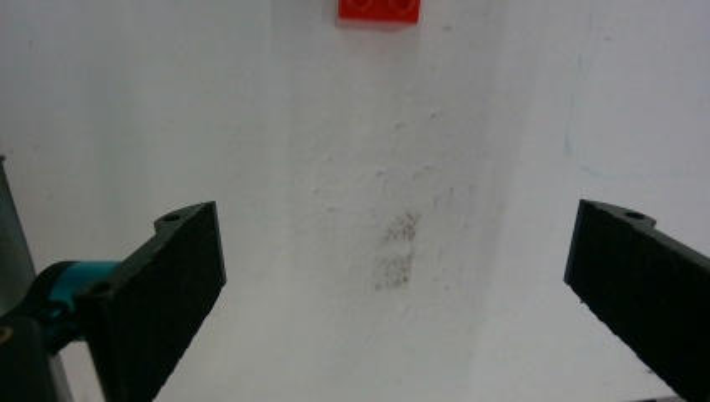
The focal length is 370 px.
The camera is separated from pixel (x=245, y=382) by 10 in.
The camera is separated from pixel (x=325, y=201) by 8 in.
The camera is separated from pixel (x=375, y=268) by 9 in.
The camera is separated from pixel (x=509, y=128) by 8 in.
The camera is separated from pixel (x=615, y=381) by 11 in.
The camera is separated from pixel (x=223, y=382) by 10 in.
